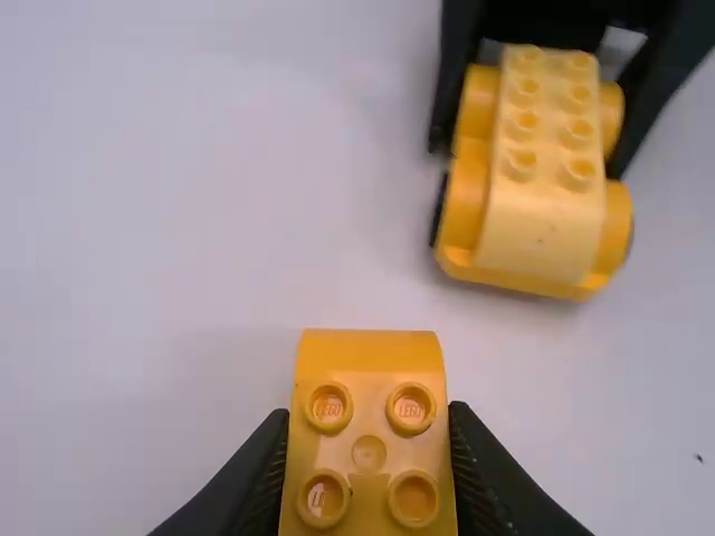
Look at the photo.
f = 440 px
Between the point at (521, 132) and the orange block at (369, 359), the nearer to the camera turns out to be the orange block at (369, 359).
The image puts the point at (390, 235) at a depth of 16.1 cm.
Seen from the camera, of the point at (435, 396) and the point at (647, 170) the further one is the point at (647, 170).
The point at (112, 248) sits 15.7 cm from the camera.
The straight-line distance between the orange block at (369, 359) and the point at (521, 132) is 8.3 cm.
